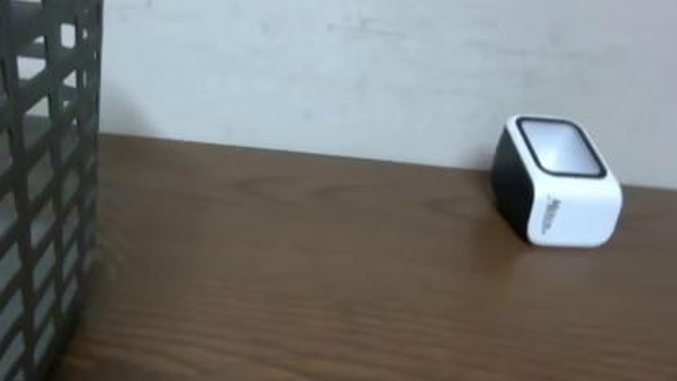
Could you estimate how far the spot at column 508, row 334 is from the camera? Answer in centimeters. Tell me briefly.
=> The camera is 38.9 cm from the spot at column 508, row 334.
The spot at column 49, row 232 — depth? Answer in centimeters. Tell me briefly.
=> I'd say 22.6 cm.
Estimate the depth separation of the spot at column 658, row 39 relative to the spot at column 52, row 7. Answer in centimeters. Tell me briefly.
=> Roughly 39.0 cm.
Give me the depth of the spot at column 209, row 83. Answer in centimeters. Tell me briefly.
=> I'd say 55.1 cm.
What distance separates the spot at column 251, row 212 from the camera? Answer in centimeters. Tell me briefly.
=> I'd estimate 48.3 cm.
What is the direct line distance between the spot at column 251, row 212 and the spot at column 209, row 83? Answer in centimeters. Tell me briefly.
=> 15.8 cm
